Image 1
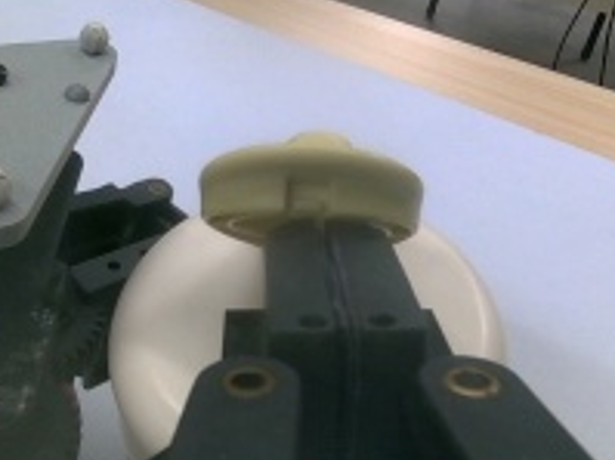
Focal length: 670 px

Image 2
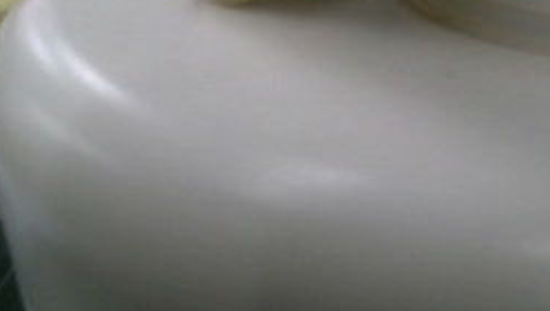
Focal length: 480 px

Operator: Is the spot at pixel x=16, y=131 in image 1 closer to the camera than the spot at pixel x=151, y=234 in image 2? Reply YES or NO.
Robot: NO.
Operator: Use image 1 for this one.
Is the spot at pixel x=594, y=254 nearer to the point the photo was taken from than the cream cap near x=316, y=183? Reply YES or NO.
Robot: NO.
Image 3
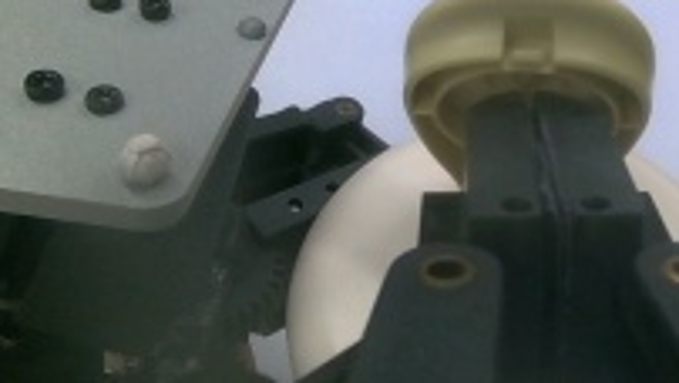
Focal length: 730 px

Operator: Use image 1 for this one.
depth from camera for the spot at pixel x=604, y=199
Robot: 13 inches.
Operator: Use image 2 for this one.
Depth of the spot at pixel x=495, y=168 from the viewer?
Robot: 2 inches.
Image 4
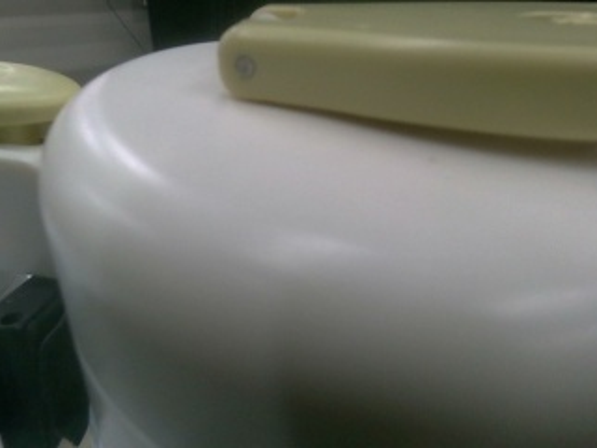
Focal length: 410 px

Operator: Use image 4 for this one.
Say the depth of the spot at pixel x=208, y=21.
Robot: 43 inches.
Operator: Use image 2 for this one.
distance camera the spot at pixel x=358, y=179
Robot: 2 inches.
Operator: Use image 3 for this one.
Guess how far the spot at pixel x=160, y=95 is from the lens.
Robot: 4 inches.
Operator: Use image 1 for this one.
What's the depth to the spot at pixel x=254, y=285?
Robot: 5 inches.
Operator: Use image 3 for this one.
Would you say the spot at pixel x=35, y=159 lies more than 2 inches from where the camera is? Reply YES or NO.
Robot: YES.
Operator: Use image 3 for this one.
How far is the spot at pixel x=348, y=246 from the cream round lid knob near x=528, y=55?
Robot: 2 inches.
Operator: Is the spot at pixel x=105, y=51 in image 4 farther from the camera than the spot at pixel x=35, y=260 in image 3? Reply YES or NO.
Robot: YES.
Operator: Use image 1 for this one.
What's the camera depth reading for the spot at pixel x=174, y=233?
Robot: 6 inches.
